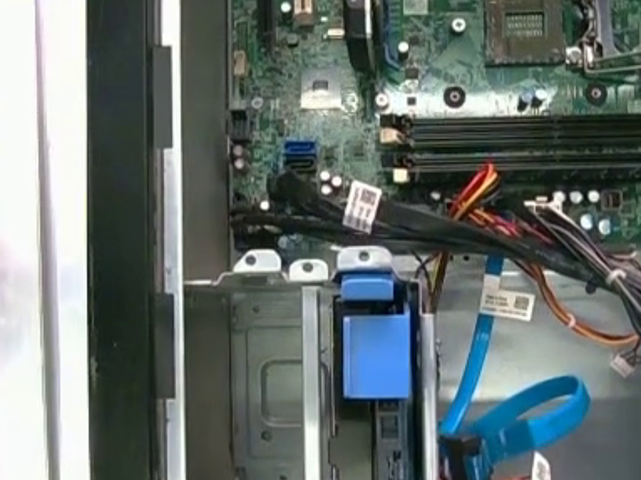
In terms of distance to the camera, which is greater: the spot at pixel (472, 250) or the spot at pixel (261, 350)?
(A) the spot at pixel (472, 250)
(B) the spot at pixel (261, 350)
B
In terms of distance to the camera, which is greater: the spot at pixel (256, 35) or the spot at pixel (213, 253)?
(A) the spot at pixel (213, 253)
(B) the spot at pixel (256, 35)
B
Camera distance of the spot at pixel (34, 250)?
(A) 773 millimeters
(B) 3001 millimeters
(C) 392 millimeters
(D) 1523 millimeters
C
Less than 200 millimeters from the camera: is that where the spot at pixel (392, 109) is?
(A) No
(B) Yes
A
